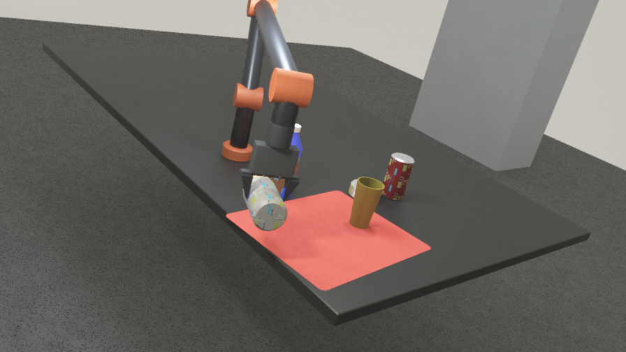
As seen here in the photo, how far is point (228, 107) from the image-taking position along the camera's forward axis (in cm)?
205.0

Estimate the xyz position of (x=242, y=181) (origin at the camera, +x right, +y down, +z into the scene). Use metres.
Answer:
(-0.138, 0.010, 1.151)

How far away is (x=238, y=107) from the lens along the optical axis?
1.576 m

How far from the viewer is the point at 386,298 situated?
1.174 m

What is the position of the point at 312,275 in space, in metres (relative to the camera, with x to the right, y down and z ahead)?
(-0.001, 0.202, 1.184)

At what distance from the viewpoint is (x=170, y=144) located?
1.622 m

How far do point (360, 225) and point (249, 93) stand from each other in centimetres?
46.6

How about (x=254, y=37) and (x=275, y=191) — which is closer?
(x=275, y=191)

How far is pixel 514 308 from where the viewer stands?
249.7 centimetres

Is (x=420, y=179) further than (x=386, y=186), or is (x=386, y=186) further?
(x=420, y=179)

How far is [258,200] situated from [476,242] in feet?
2.171

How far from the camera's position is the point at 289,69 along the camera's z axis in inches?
44.31

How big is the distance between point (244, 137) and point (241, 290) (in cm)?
75.4

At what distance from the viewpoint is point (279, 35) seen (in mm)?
1298

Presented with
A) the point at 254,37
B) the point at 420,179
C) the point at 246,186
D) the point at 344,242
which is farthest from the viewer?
the point at 420,179

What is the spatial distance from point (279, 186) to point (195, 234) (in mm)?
1069

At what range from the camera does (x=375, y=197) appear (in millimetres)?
1388

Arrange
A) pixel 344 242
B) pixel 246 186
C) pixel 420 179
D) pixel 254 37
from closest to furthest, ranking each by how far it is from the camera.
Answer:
pixel 246 186 < pixel 344 242 < pixel 254 37 < pixel 420 179

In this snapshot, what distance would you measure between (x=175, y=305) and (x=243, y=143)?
2.282ft

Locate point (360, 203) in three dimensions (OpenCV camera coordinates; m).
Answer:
(0.114, 0.066, 1.397)

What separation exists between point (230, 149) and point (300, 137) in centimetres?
37.8

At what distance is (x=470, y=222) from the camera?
162.6 centimetres

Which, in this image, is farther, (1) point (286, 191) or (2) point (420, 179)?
(2) point (420, 179)
